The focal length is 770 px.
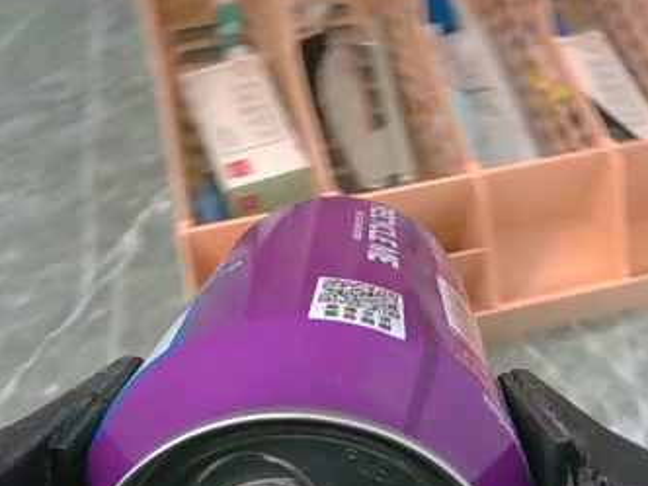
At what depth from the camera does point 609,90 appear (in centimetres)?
51.4

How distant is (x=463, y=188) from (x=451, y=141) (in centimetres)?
3.9

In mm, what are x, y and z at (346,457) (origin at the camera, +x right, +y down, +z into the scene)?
(3, 26, 92)

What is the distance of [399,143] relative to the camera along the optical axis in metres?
0.50

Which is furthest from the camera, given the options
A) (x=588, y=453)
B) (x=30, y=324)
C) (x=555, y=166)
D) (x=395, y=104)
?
(x=395, y=104)

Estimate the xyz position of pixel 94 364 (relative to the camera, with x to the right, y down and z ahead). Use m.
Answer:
(-0.137, 0.073, 0.461)

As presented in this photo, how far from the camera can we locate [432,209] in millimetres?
430

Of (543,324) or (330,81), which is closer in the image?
(543,324)

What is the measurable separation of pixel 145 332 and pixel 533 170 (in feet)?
0.82

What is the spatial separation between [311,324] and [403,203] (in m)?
0.32

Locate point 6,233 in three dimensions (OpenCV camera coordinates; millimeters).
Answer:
(-208, -6, 513)

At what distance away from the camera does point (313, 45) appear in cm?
56.4

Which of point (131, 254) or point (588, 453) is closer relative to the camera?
point (588, 453)

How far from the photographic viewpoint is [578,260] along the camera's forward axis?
0.46 metres

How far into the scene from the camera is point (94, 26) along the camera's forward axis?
61.5 cm

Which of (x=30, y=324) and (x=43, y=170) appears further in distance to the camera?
(x=43, y=170)

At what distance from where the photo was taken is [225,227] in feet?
1.34

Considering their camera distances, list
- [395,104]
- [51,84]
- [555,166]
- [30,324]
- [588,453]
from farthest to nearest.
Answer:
1. [51,84]
2. [395,104]
3. [30,324]
4. [555,166]
5. [588,453]

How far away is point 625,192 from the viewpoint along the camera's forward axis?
46.5 centimetres

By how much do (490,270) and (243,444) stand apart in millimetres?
351

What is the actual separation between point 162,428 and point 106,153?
1.571ft

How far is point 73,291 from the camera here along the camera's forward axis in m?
0.49
